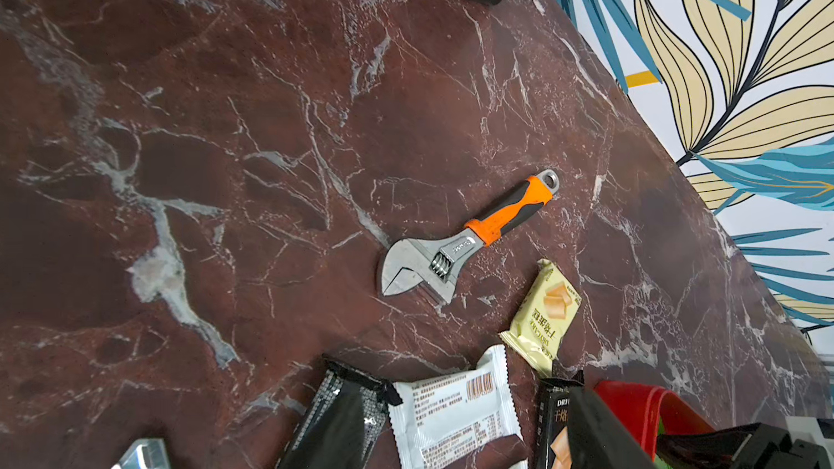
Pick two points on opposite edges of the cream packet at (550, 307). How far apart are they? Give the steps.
Real size ≈ 7.2 cm
Endpoints: (524, 357), (566, 280)
Apparent size = √((566 - 524)² + (357 - 280)²) = 88 px
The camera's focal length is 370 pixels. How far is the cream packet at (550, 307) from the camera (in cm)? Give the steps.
Depth = focal length · real size / apparent size = 370 · 7.2 / 88 = 30.3 cm
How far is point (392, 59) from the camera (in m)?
0.30
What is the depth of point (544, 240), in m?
0.35
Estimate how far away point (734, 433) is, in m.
0.27
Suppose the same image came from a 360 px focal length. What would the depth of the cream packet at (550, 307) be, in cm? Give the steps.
Depth = focal length · real size / apparent size = 360 · 7.2 / 88 = 29.5 cm
